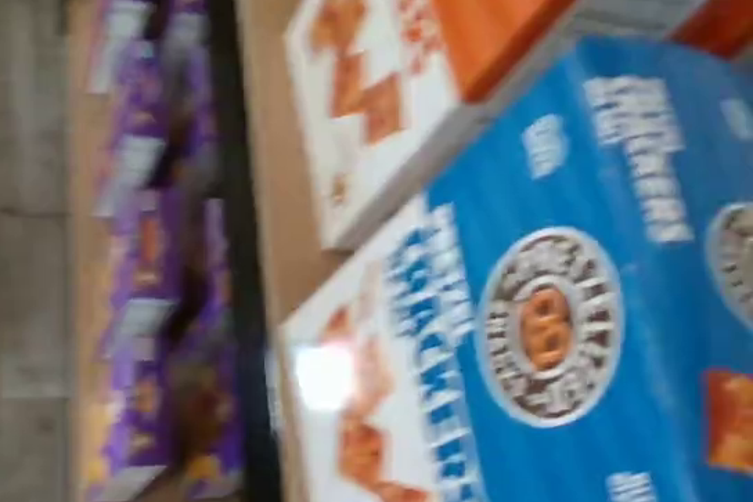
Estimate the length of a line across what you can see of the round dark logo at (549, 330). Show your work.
Physical span ≈ 5.7 cm
Opposite edges: (549, 228), (549, 426)
Span in the image = 426 - 228 = 198 px
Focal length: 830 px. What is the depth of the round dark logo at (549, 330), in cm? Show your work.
Depth = focal length · physical span / span in the image = 830 · 5.7 / 198 = 23.9 cm
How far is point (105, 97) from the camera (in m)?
1.197
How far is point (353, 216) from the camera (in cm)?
41.2
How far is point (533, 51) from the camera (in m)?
0.301
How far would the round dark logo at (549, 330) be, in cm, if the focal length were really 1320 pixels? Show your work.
Depth = focal length · physical span / span in the image = 1320 · 5.7 / 198 = 38.0 cm
